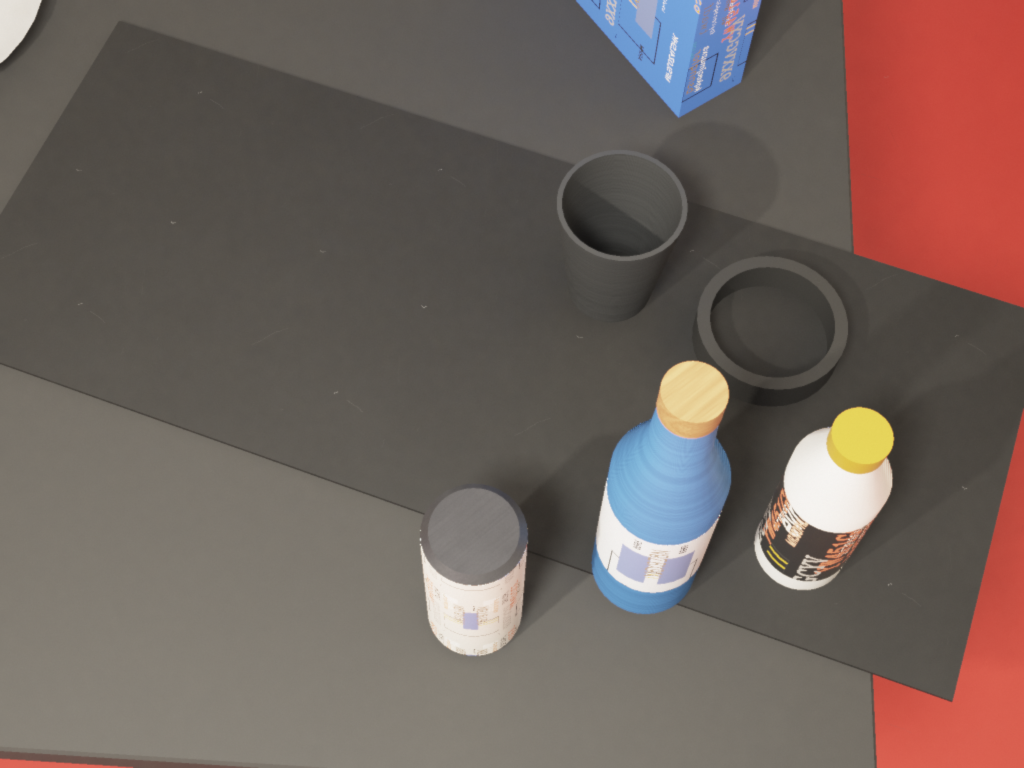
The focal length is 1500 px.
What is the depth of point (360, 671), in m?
0.840
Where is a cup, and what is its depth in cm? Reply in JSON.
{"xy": [618, 223], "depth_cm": 93.0}
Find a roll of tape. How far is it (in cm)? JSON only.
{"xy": [789, 282], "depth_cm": 93.8}
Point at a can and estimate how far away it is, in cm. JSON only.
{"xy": [474, 567], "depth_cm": 72.7}
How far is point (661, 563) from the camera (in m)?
0.775
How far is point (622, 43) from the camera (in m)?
1.021
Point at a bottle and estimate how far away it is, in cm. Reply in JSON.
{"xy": [826, 500], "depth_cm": 75.6}
